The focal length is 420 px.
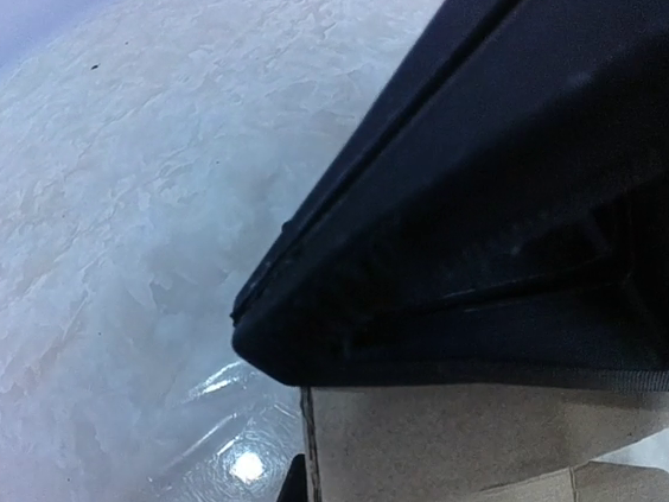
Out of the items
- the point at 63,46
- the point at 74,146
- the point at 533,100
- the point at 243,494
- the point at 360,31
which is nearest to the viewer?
the point at 533,100

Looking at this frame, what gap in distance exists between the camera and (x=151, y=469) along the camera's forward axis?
148 mm

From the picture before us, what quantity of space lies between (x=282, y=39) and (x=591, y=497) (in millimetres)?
344

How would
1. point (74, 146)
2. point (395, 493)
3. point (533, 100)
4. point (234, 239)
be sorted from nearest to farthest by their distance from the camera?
point (533, 100) → point (395, 493) → point (234, 239) → point (74, 146)

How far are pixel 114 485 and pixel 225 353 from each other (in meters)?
0.08

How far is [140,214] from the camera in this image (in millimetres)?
214

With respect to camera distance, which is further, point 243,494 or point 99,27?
point 99,27

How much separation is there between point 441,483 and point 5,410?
0.701 feet

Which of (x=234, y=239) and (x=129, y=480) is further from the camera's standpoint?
(x=234, y=239)

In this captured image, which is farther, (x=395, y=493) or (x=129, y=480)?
(x=129, y=480)

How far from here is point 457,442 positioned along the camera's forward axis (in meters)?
0.07

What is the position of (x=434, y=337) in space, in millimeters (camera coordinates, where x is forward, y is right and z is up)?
(59, 15, -12)

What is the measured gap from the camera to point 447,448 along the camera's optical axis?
65 millimetres

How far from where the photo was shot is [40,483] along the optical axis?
0.14 m

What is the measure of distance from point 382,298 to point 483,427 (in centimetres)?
3.9

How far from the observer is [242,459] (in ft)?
0.50

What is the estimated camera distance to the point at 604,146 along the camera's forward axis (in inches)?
1.19

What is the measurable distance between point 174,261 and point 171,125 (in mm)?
104

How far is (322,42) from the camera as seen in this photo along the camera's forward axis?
290 mm

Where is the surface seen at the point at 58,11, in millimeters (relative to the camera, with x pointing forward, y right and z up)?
(348, -309, 276)

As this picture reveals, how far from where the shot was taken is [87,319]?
0.599 ft

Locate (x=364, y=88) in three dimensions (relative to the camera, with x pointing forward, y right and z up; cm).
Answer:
(26.0, 2.0, 10.6)
